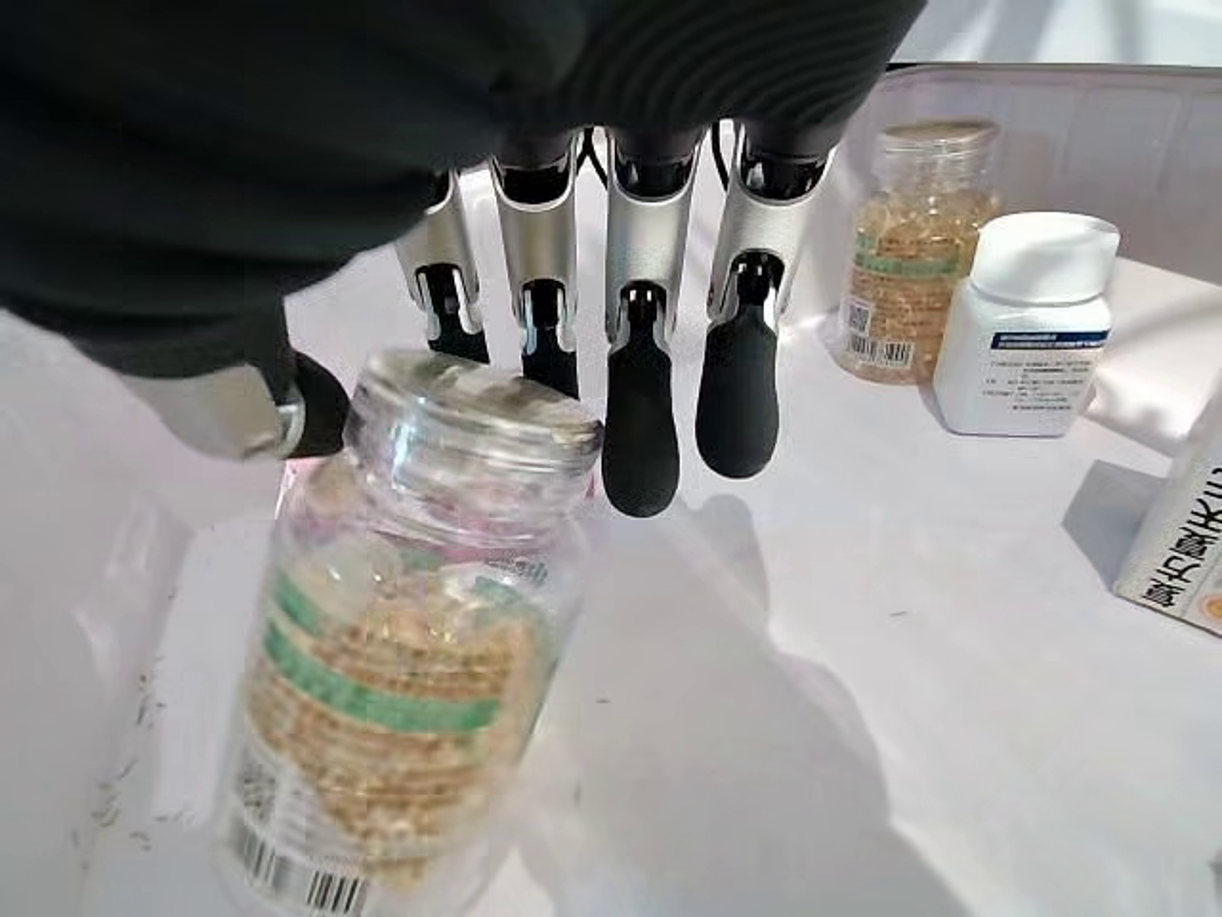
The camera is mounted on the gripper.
**What is the depth value of the white bottle at pixel <1024, 325>, in mm?**
Looks like 189 millimetres.

**Whats the length of the white bottle at pixel <1024, 325>
(Unit: mm)**
I'd say 74 millimetres.

